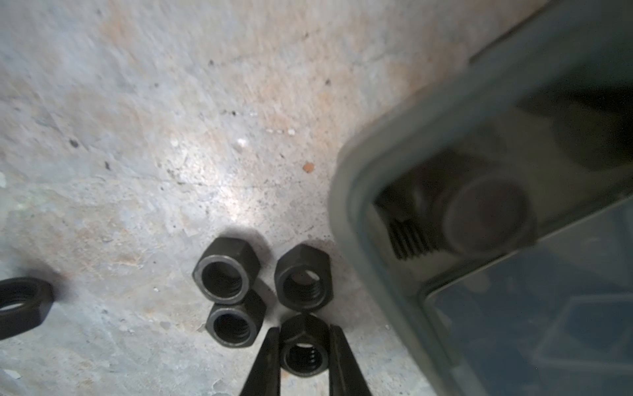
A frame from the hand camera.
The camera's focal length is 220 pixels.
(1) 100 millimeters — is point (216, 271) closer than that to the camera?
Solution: yes
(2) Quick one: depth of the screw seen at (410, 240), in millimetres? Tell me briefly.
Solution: Estimated at 66 millimeters.
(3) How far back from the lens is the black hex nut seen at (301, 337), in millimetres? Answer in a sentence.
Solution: Its depth is about 85 millimeters.
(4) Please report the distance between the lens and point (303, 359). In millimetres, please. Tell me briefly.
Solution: Roughly 91 millimeters from the viewpoint.
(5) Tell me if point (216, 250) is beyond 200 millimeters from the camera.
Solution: no
